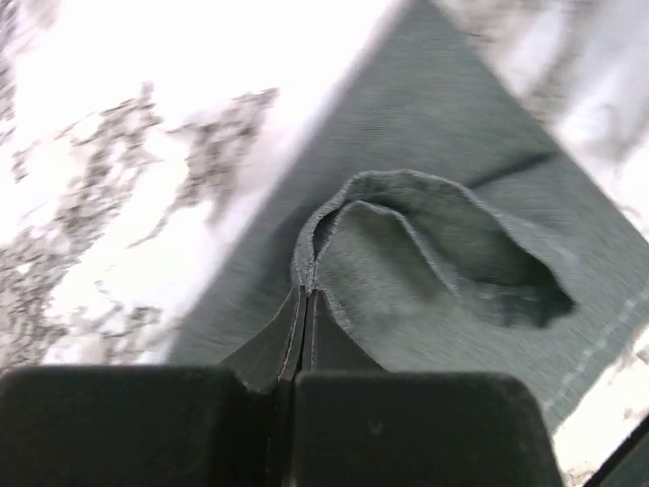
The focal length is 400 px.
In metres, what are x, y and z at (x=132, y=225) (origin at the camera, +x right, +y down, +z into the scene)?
(-0.090, -0.010, 0.182)

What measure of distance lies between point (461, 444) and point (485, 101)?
21.8cm

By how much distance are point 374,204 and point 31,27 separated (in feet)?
0.542

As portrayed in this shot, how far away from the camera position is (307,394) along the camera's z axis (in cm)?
3.2

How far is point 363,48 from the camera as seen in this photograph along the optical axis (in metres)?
0.190

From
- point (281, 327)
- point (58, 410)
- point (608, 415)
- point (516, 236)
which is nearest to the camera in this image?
point (58, 410)

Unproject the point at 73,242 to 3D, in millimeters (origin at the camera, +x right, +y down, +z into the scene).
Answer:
(-114, -2, 177)

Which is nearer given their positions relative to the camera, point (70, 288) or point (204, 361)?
point (70, 288)

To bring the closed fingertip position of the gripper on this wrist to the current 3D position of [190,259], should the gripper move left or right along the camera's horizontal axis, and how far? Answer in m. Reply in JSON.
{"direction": "left", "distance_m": 0.060}

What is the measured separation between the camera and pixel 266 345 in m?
0.090

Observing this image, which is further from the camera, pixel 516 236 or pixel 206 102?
pixel 516 236

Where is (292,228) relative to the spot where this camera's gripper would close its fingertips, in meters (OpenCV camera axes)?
(-0.011, -0.029, 0.053)

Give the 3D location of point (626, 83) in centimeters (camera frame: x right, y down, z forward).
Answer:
(17.9, -9.9, 23.6)

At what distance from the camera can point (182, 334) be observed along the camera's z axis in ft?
0.659

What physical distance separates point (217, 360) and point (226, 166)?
10.1cm

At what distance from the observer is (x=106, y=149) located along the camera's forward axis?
17.2 cm

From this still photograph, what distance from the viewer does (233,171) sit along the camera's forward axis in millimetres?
188

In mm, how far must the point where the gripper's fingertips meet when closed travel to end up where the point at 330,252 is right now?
64

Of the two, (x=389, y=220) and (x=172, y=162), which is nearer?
(x=172, y=162)

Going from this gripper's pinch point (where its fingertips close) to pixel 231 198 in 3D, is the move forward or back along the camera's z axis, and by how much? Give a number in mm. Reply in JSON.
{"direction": "forward", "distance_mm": 42}

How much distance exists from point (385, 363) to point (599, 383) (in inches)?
7.17

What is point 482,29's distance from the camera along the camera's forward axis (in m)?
0.204

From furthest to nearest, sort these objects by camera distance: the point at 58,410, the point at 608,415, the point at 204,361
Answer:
the point at 608,415, the point at 204,361, the point at 58,410

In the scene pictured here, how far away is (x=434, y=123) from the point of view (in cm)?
20.9

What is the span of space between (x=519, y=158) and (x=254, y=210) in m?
0.151

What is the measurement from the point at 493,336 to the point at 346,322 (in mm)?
101

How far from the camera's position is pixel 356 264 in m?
0.218
